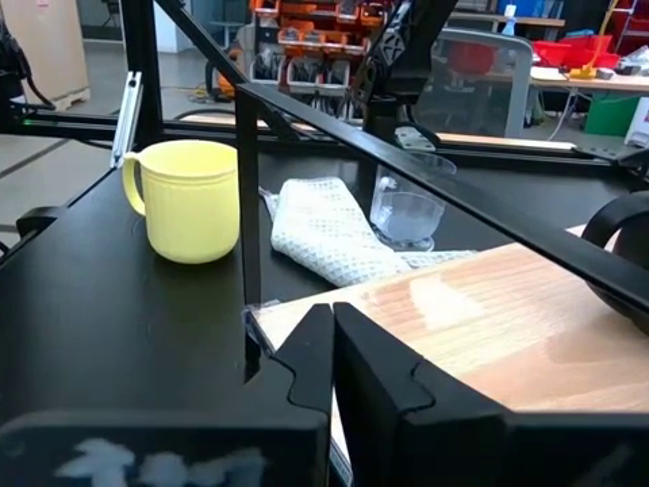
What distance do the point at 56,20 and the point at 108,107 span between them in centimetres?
73.7

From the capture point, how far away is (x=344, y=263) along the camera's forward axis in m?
0.373

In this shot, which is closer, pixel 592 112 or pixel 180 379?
pixel 180 379

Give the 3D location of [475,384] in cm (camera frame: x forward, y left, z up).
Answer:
(23.9, -7.9, -7.5)

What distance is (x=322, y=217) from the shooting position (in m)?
0.451

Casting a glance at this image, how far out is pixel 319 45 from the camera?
2.034 meters

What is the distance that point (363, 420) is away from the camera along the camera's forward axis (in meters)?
0.077

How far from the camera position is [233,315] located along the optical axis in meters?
0.328

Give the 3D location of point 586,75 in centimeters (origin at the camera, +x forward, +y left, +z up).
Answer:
(213.6, -120.9, 78.2)

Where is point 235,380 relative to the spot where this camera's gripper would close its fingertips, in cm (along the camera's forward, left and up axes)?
(16.6, 5.8, -6.9)

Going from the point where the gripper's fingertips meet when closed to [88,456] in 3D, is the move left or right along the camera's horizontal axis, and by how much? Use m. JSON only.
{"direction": "left", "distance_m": 0.020}

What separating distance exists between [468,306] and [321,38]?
2046mm

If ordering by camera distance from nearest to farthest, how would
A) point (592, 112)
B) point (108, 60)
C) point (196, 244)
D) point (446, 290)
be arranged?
point (446, 290) < point (196, 244) < point (592, 112) < point (108, 60)

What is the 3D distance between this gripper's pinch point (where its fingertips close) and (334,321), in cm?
1.8

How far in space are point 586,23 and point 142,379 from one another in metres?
4.623

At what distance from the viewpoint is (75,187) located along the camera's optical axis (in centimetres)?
233.0

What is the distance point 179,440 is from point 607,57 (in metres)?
2.767

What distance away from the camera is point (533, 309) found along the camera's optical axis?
0.302 metres

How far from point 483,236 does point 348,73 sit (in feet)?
5.890

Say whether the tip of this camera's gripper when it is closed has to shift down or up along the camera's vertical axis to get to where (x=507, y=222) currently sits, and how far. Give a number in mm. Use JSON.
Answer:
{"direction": "up", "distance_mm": 23}

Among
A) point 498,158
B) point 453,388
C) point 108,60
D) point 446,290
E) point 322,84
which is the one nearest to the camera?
point 453,388

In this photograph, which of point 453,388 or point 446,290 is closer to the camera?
point 453,388

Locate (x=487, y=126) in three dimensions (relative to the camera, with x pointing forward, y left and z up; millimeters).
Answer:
(1221, -436, 315)

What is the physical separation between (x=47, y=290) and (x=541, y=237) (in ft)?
1.178

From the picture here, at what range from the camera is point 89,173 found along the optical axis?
2.517 m

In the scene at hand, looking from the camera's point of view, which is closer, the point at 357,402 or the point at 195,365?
the point at 357,402

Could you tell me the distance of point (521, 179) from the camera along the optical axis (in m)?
0.640
